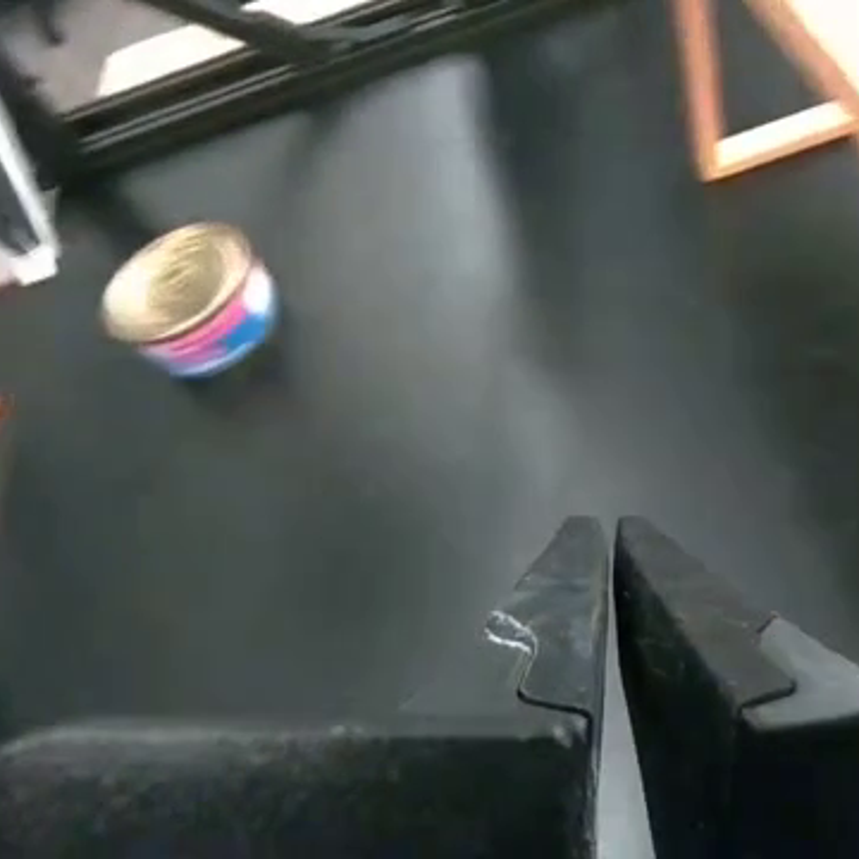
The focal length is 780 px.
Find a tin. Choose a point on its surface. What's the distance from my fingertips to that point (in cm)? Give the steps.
Where the fingertips would meet: at (624, 560), depth ≈ 10.9 cm
Tin: at (187, 306), depth ≈ 43.6 cm
Forward = object depth − fingertip depth = 43.6 − 10.9 = 32.7 cm
Right of the fingertips ≈ -21.4 cm
Down from the fingertips ≈ -8.7 cm
Total distance = √(forward² + right² + down²) = √(32.7² + (-21.4)² + (-8.7)²) = 40.0 cm
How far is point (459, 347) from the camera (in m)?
0.422
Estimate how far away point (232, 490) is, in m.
0.407
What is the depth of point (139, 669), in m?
0.363
